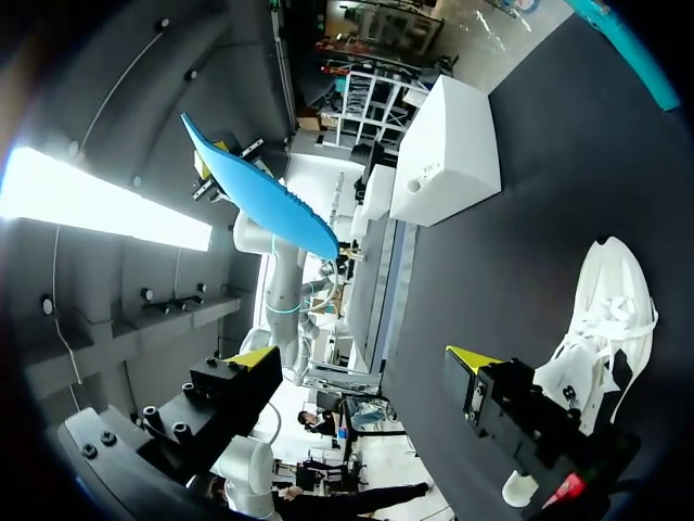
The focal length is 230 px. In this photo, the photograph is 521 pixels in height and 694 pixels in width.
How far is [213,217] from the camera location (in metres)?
3.414

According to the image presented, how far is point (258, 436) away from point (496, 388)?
659.0cm

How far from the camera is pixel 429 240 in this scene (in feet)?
2.385

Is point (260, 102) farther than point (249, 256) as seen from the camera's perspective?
No

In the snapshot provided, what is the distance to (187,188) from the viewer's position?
7.948ft

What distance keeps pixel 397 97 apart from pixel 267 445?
15.088 feet

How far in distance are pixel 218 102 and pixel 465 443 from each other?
426.6 centimetres

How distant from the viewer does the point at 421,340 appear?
65.8 centimetres

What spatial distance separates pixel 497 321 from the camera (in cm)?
35.3

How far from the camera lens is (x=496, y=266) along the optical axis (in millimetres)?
387

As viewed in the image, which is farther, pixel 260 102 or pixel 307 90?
pixel 260 102

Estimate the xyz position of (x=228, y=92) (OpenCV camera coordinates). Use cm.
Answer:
(-218.7, -282.8, 238.4)

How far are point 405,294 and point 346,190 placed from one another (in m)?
4.179

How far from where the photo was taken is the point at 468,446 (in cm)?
30.4

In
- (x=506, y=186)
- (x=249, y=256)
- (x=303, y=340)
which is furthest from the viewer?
(x=249, y=256)

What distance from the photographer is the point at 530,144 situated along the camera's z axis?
0.289 metres

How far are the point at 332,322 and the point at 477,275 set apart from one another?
433.8cm

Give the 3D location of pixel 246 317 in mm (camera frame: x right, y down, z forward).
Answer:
(-2555, 1104, 4460)

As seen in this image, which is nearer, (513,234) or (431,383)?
(513,234)

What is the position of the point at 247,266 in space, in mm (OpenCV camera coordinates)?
(-2488, -15, 4480)

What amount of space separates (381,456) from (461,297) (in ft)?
10.850

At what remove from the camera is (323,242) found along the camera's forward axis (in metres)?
0.193

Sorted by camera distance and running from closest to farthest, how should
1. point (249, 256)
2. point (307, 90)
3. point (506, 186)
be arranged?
point (506, 186) < point (307, 90) < point (249, 256)
